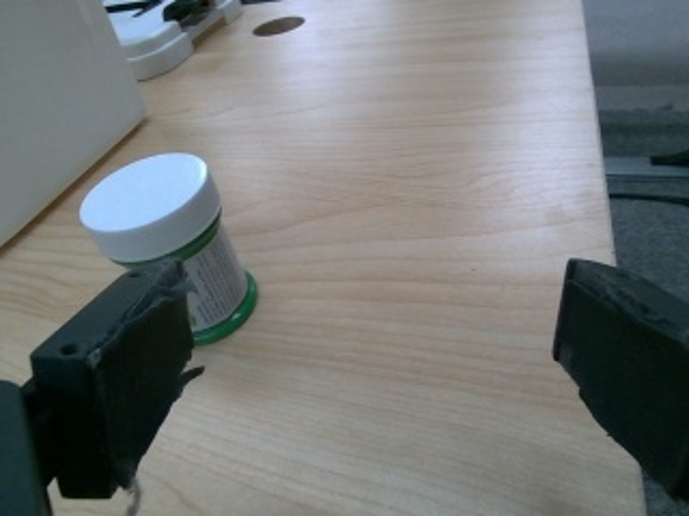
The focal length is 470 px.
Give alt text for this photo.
A small green jar with a white lid stands on a light wood table between two black gripper fingers.
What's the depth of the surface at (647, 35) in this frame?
About 55.4 inches
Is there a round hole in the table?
Yes, near the top.
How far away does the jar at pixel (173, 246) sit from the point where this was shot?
About 5.3 inches
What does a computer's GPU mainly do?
Renders graphics and runs parallel calculations.
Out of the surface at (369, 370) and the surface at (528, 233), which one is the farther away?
The surface at (528, 233)
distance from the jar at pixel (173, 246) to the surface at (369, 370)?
About 2.7 inches
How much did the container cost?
Can't tell from the photo.
